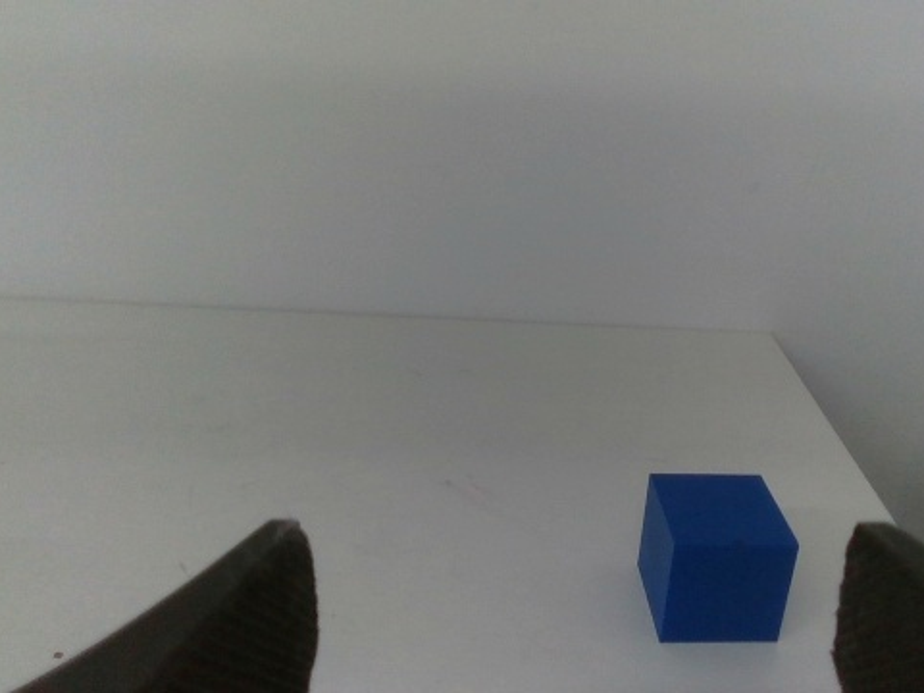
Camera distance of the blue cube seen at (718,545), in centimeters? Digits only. 33.1
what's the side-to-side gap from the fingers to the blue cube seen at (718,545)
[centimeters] right: 6.3
